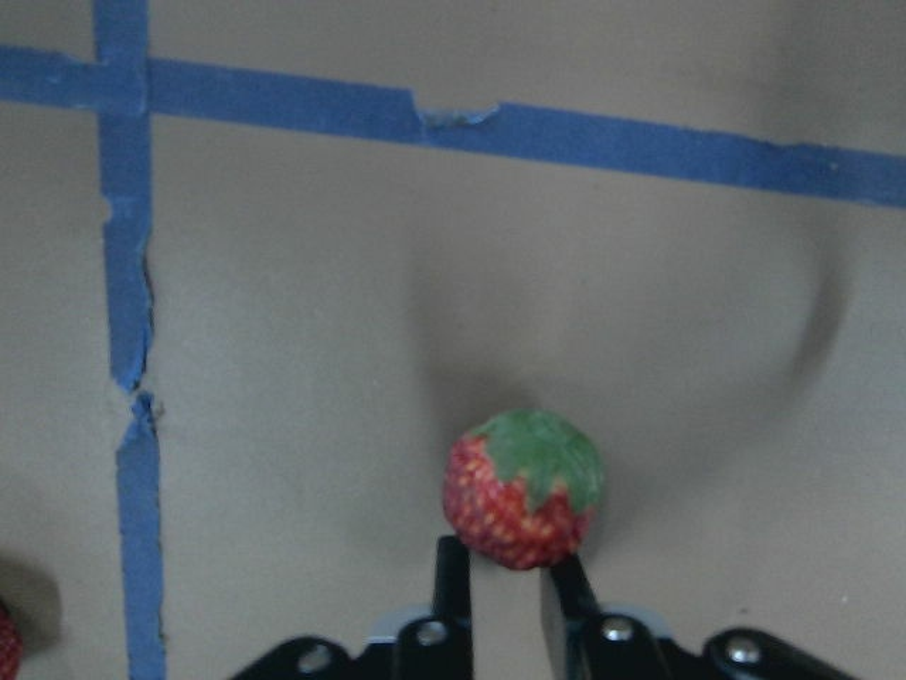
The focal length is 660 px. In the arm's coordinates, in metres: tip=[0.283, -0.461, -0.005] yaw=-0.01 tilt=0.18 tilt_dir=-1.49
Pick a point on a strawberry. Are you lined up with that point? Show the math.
Strawberry: at (524, 478)
Spot straight below the gripper: (504, 573)
Error right in the picture ≈ 0.002 m
Error up in the picture ≈ 0.039 m
Picture right, in the arm's axes = (cos(yaw), sin(yaw)) = (cos(-0.01), sin(-0.01)) = (1.000, -0.010)
Picture up, in the arm's axes = (-sin(yaw), cos(yaw)) = (0.010, 1.000)
Move = error right · picture right + error up · picture up = 0.002 · (1.000, -0.010) + 0.039 · (0.010, 1.000) = (0.002, 0.039) m
Goal = tip + move = (0.283, -0.461) + (0.002, 0.039) = (0.285, -0.422) m
Distance to move = √(0.002² + 0.039²) = 0.039 m
Lined up (within 0.02 m)? 0.039 ≥ 0.02, so no
